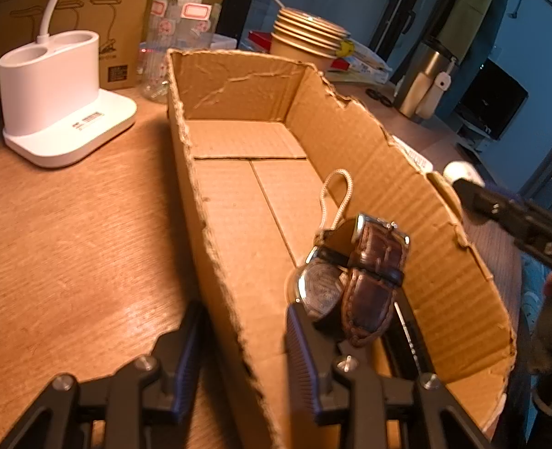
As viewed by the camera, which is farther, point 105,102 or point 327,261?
point 105,102

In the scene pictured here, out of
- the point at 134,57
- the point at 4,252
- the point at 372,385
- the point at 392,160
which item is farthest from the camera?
the point at 134,57

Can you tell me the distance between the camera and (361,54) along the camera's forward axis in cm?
54.5

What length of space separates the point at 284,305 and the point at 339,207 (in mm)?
95

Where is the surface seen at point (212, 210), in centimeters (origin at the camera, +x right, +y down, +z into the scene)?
(-3.8, -0.9, 16.7)

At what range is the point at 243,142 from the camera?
22.2cm

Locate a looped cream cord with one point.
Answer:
(336, 199)

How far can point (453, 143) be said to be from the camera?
511 mm

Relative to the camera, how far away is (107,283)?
117 mm

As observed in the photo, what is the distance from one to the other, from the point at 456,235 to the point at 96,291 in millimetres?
185

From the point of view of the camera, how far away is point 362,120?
181mm

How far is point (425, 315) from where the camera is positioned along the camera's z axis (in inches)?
5.57

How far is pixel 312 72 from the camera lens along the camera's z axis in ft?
0.717

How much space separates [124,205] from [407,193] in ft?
0.552

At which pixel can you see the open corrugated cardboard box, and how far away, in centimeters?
(336, 137), 20.5 centimeters

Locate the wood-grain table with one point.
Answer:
(29,257)

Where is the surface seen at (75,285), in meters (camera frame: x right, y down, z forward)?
(-0.097, 0.029, 0.109)

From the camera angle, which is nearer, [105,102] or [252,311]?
[252,311]

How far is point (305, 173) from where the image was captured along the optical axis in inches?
8.73
